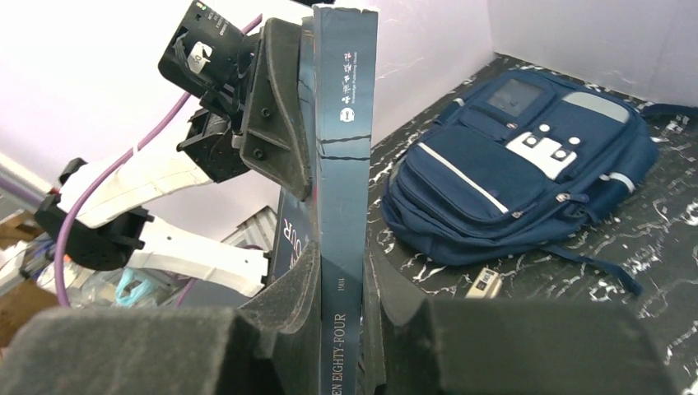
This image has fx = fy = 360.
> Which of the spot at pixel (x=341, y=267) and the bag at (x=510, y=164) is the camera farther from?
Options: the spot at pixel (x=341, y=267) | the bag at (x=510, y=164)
the bag at (x=510, y=164)
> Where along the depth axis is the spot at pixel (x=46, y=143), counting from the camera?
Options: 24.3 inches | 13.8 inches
24.3 inches
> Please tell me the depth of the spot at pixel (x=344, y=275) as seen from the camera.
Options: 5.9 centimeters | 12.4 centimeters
12.4 centimeters
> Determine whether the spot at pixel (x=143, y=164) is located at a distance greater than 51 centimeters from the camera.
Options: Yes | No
No
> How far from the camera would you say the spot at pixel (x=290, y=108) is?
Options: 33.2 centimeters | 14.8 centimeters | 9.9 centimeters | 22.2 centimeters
22.2 centimeters
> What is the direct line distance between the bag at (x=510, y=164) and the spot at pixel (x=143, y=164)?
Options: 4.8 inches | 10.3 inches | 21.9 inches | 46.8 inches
21.9 inches
